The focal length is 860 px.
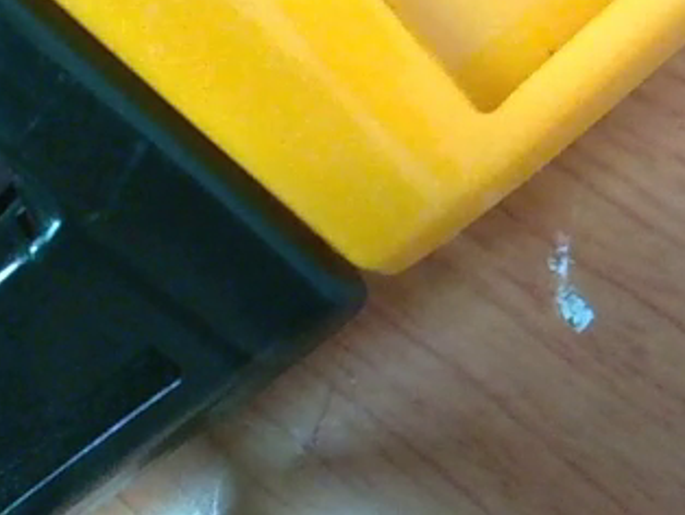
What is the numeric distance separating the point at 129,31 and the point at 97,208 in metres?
0.013

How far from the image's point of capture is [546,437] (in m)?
0.097

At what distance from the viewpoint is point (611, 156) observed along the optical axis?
9.7cm

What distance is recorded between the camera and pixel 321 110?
64mm

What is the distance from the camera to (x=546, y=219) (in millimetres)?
98

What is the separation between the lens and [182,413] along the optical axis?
0.249 ft

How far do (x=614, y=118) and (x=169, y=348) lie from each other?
2.21 inches

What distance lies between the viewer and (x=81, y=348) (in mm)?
71

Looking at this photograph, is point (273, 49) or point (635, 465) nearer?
point (273, 49)

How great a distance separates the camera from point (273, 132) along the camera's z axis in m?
0.064

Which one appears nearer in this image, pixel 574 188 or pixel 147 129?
pixel 147 129

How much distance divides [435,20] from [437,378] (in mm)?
48

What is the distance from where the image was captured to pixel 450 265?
10.1 centimetres

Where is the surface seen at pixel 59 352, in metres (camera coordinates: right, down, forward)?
(-0.024, 0.008, 0.071)

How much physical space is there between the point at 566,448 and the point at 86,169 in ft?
0.203

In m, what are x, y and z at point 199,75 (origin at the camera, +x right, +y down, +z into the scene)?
(-0.010, -0.013, 0.061)

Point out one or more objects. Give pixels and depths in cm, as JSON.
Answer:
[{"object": "yellow bin", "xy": [302, 31], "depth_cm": 6.1}]
